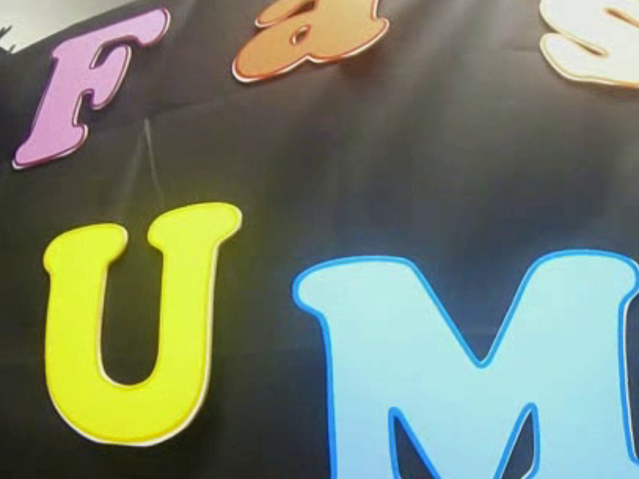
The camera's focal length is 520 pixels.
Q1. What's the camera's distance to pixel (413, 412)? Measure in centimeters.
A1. Approx. 42.7 centimeters.

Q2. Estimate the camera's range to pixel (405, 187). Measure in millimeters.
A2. Approx. 521 millimeters.

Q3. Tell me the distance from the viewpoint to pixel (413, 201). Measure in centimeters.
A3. Approx. 51.2 centimeters.

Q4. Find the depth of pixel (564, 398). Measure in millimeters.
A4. Approx. 392 millimeters.

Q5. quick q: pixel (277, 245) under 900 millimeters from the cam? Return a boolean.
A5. True

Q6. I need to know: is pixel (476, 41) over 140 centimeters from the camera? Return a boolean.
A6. False

